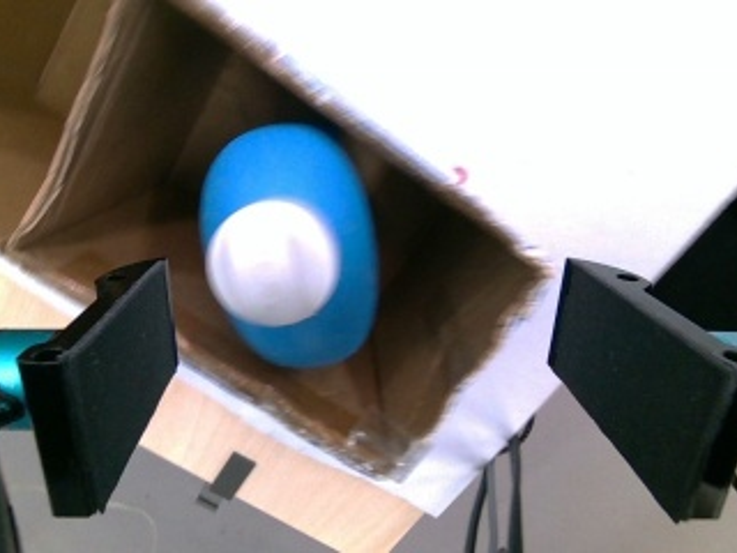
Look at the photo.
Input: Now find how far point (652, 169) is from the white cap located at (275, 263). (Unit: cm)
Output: 27.8 centimeters.
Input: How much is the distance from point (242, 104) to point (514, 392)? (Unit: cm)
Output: 26.7 centimeters.
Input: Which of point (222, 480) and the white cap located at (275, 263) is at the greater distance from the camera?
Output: Point (222, 480).
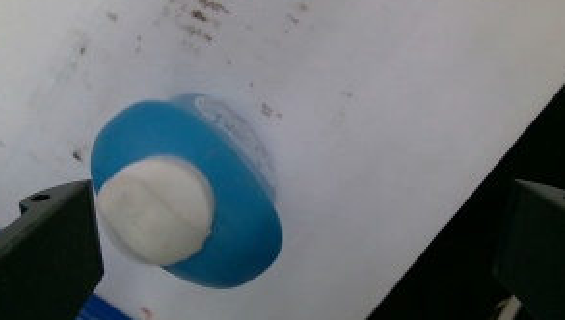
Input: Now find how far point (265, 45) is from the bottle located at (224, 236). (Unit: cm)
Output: 18.9 centimeters.
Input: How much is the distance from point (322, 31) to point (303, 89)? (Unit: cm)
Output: 4.1 centimeters.
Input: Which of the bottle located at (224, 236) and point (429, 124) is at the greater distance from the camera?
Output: Point (429, 124).
